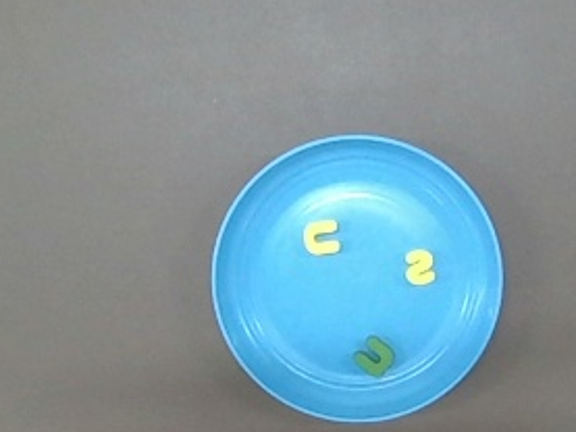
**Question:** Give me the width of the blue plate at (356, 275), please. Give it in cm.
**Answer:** 19.6 centimeters

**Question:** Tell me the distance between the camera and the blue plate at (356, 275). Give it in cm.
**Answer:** 56.7 centimeters

